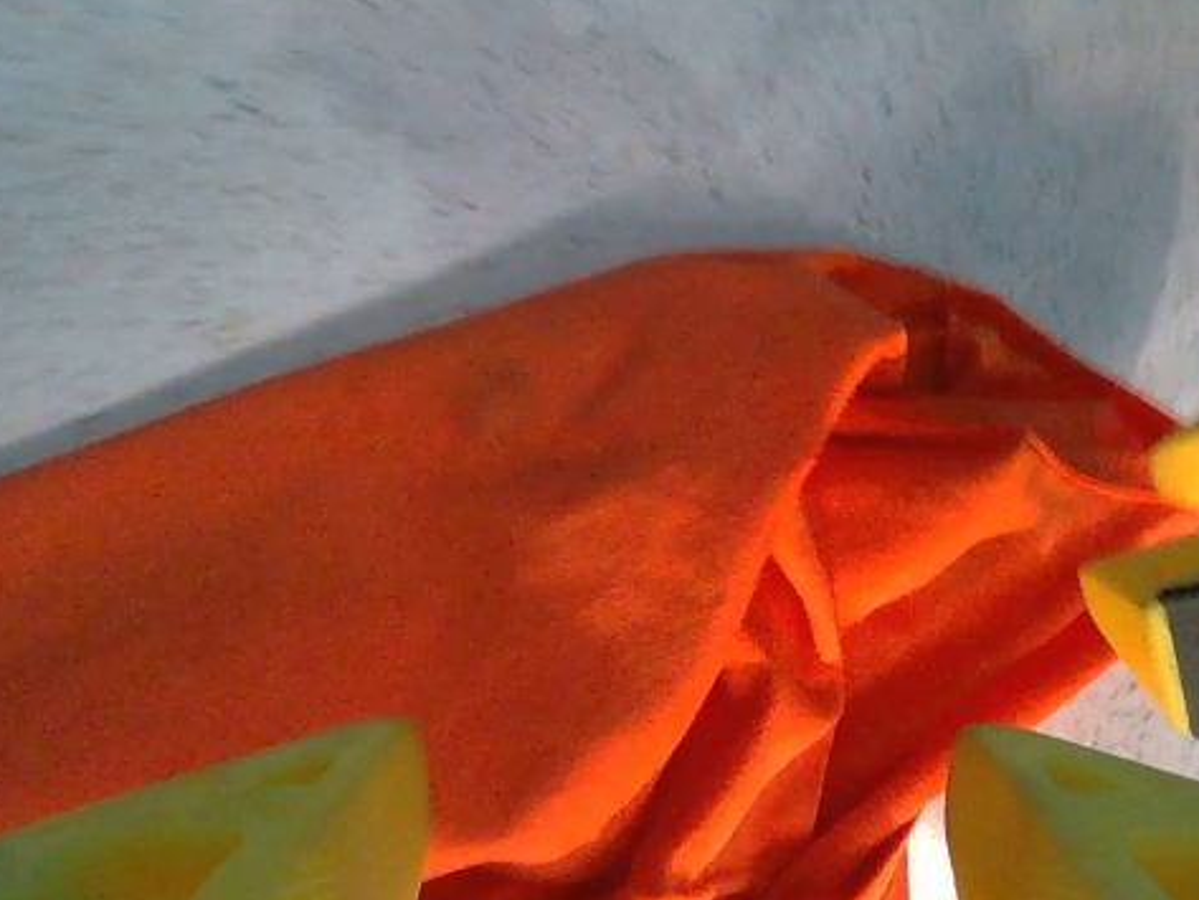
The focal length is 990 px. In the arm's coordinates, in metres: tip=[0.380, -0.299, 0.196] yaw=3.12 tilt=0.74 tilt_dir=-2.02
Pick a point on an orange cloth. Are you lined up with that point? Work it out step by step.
Orange cloth: at (690, 541)
Spot straight below the gripper: (481, 677)
Offset right in the image ≈ 0.040 m
Offset up in the image ≈ 0.029 m
Image right, in the arm's axes = (cos(yaw), sin(yaw)) = (cos(3.12), sin(3.12)) = (-1.000, 0.022)
Image up, in the arm's axes = (-sin(yaw), cos(yaw)) = (-0.022, -1.000)
Move = offset right · image right + offset up · image up = 0.040 · (-1.000, 0.022) + 0.029 · (-0.022, -1.000) = (-0.041, -0.028) m
New position = tip + move = (0.380, -0.299) + (-0.041, -0.028) = (0.339, -0.327) m
Distance to move = √((-0.041)² + (-0.028)²) = 0.050 m
Lined up (within 0.02 m)? 0.050 ≥ 0.02, so no
